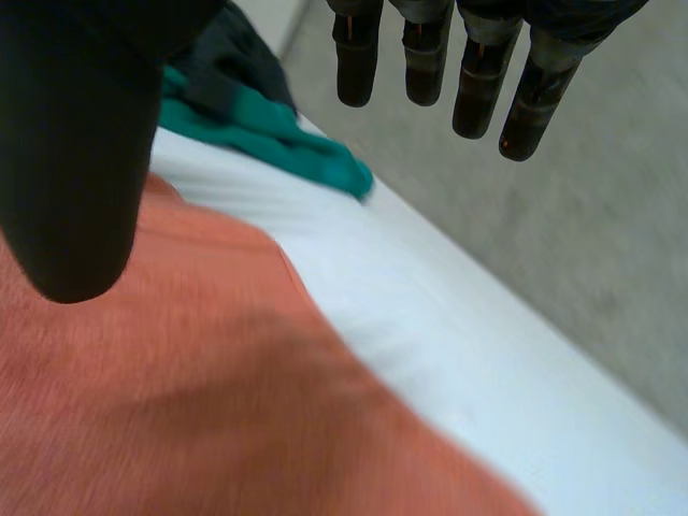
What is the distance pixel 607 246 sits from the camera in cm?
55.6

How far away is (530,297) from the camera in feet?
2.03

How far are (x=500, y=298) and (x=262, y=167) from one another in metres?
0.36

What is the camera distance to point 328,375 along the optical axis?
0.26 m

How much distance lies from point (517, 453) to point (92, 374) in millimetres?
281

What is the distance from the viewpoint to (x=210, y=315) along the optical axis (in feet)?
0.81

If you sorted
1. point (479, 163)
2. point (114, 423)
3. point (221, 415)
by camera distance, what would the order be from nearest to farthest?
point (114, 423) → point (221, 415) → point (479, 163)

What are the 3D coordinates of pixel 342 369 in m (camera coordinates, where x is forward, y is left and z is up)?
(0.274, -0.001, -0.074)

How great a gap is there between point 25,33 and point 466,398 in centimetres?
33.5

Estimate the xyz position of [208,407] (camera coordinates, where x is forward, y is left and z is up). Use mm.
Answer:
(198, 62, -72)

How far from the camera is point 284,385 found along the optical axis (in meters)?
0.23

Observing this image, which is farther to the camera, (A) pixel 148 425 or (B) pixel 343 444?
(B) pixel 343 444

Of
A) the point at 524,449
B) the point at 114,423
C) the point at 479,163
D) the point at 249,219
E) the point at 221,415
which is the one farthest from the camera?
the point at 479,163

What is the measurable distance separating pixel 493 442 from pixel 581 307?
360mm

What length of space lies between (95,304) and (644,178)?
0.61 metres

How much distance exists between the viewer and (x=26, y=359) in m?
0.17

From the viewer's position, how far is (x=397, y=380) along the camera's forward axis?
301 mm

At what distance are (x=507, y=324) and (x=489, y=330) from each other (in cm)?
6.2

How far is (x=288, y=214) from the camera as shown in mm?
430

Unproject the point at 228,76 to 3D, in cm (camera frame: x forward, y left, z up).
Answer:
(46.8, 12.4, 19.7)

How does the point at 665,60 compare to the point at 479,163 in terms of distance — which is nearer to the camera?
the point at 665,60

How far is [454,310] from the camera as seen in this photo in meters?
0.45

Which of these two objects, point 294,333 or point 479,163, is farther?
point 479,163
